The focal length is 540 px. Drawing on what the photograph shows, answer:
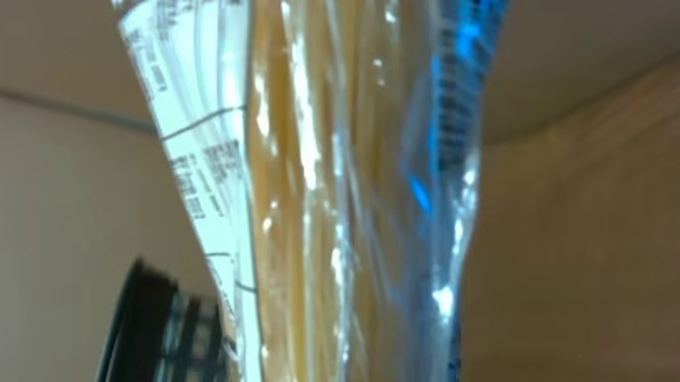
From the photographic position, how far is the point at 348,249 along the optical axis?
63mm

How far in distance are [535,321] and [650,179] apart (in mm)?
118

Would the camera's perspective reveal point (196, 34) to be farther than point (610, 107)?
No

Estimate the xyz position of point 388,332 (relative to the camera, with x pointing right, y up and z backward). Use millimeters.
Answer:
(6, -17, -63)

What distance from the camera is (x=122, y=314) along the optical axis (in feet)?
1.371

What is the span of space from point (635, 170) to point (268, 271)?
0.286 meters

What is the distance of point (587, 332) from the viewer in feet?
0.982

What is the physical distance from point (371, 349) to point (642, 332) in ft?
0.829

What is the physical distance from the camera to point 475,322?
423 millimetres

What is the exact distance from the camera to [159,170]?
757 mm

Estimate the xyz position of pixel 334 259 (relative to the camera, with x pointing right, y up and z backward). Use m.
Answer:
(-0.001, -0.008, -0.063)

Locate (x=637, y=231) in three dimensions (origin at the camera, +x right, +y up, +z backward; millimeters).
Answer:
(157, -21, -283)

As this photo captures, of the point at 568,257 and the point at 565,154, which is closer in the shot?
the point at 568,257

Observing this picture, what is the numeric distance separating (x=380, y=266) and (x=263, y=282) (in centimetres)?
1.4

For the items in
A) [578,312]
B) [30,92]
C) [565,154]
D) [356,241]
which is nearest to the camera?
[356,241]

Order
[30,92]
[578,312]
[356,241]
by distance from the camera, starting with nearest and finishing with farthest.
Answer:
[356,241]
[578,312]
[30,92]

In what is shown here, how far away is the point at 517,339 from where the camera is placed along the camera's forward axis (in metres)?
0.362

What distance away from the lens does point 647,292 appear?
0.868 feet

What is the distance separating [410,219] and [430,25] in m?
0.023

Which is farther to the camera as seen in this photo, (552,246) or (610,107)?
(552,246)

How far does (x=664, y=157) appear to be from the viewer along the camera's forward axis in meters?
0.278

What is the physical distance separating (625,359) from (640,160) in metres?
0.107

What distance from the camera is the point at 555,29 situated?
293 mm
